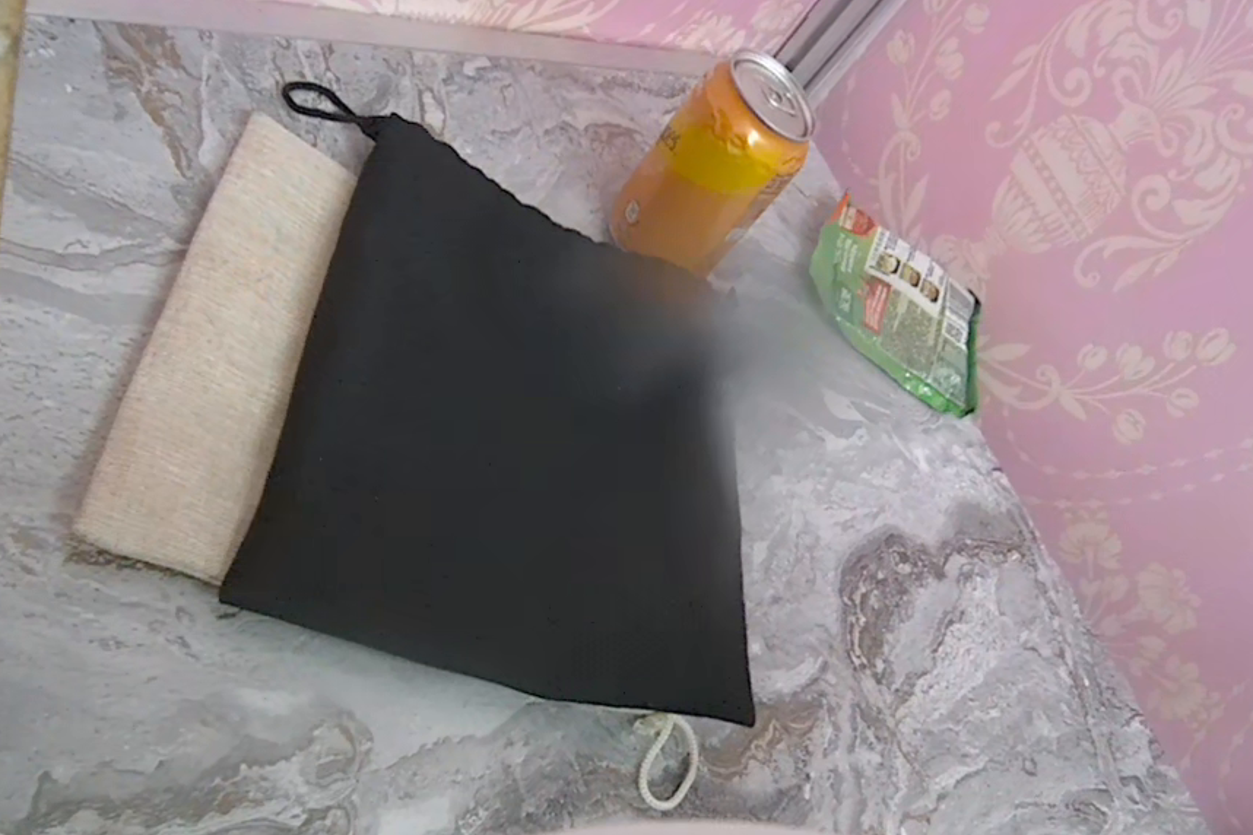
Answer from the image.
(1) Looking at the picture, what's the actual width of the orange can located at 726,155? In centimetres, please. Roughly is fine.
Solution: Approximately 6 cm.
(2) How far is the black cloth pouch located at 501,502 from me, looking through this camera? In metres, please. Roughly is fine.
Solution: Estimated at 0.41 m.
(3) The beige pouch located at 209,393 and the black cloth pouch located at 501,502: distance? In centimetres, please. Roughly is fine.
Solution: Roughly 11 cm in a straight line.
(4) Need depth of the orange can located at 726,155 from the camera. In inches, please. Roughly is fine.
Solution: I'd estimate 19 in.
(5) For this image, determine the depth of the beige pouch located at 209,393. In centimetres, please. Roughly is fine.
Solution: Roughly 37 cm.
